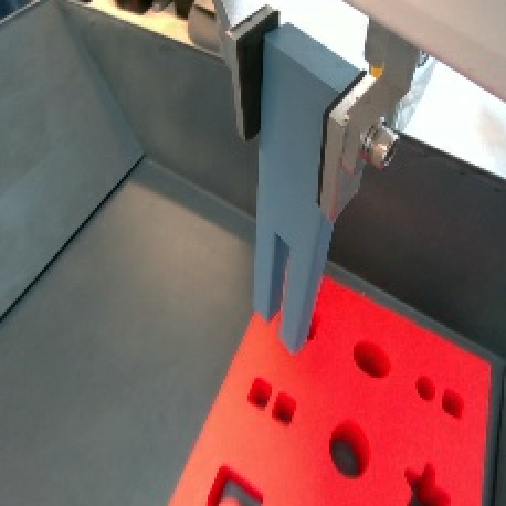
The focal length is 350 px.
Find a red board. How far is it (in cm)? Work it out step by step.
Position in the image: (378, 409)
Opposite edges: (219, 394), (489, 394)
Apparent size = 489 - 219 = 270 px
Real size: about 25.1 cm
Depth = focal length * real size / apparent size = 350 * 25.1 / 270 = 32.5 cm
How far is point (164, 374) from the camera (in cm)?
37.4
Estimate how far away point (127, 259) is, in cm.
44.4
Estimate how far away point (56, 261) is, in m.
0.440
